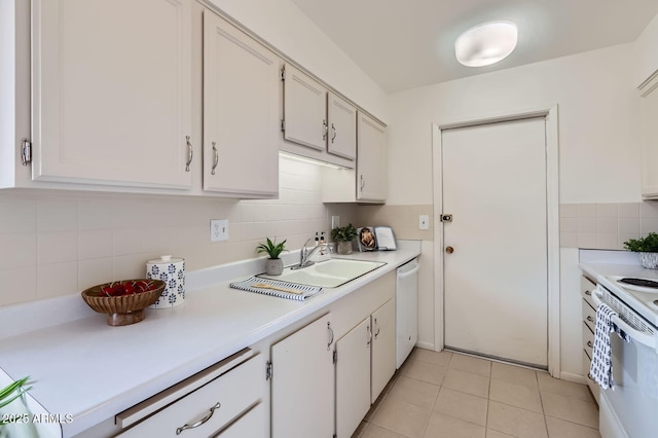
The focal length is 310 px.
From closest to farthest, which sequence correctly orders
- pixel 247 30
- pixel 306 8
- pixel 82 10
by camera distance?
pixel 82 10
pixel 247 30
pixel 306 8

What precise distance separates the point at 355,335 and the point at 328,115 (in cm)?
131

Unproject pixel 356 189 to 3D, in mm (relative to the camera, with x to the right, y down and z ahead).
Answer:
(205, -220, 2307)

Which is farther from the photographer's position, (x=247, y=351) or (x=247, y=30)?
(x=247, y=30)

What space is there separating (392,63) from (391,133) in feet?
2.21

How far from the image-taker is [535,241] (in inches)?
92.4

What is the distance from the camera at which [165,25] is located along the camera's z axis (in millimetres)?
1034

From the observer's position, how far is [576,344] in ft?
7.23

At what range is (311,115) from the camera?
1767mm

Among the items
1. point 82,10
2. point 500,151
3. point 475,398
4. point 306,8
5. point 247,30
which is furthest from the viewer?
point 500,151

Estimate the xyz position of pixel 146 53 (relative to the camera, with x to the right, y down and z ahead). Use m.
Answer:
(-0.58, -0.53, 0.98)

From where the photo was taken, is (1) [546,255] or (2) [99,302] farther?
(1) [546,255]

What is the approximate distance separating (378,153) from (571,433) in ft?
7.25

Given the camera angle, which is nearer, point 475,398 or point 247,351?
point 247,351

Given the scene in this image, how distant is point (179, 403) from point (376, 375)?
1390mm

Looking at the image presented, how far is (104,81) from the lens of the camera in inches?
34.7

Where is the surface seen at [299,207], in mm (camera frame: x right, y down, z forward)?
(-209, -84, 2188)

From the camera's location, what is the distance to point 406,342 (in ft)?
7.79

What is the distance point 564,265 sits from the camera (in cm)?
222

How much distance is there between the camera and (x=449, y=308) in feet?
8.75

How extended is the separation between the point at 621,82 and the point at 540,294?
5.11 feet

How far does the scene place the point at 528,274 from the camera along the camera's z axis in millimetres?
2375

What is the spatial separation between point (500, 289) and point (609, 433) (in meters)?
1.09
